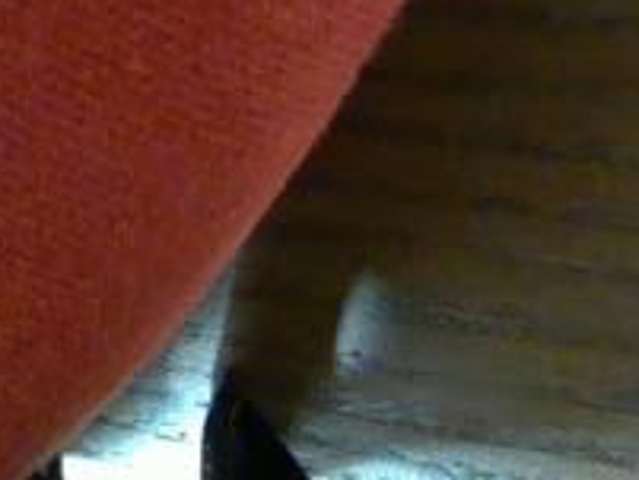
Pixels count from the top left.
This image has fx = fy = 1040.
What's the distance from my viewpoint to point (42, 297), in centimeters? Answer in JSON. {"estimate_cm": 7.8}
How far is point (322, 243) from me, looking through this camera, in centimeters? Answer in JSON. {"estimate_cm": 9.0}
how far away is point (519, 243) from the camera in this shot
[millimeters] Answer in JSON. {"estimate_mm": 88}
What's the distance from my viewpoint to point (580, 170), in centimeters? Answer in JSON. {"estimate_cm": 8.5}
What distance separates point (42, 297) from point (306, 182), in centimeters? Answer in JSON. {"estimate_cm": 2.4}
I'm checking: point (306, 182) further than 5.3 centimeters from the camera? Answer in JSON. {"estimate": true}
